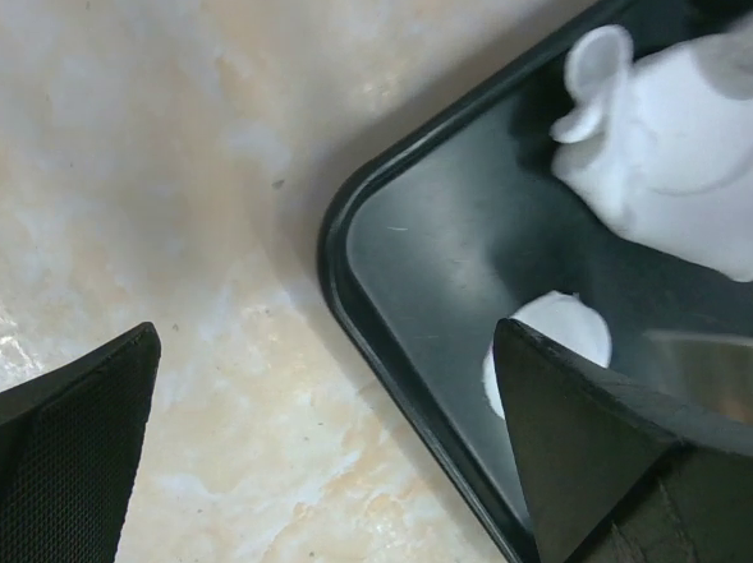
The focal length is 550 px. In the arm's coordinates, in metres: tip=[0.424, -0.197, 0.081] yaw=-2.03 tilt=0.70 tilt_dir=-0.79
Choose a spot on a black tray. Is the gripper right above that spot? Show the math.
Black tray: pixel (458, 232)
Spot straight below the gripper: (286, 280)
Error right in the image ~ 0.070 m
Error up in the image ~ 0.014 m
Image right, in the arm's axes = (cos(yaw), sin(yaw)) = (cos(-2.03), sin(-2.03)) = (-0.443, -0.896)
Image up, in the arm's axes = (-sin(yaw), cos(yaw)) = (0.896, -0.443)
Move = error right * image right + error up * image up = 0.070 * (-0.443, -0.896) + 0.014 * (0.896, -0.443) = (-0.018, -0.069) m
Goal = tip + move = (0.424, -0.197) + (-0.018, -0.069) = (0.406, -0.266) m
Length of the move = sqrt((-0.018)**2 + (-0.069)**2) = 0.071 m
Lined up (within 0.02 m)? 0.071 >= 0.02, so no
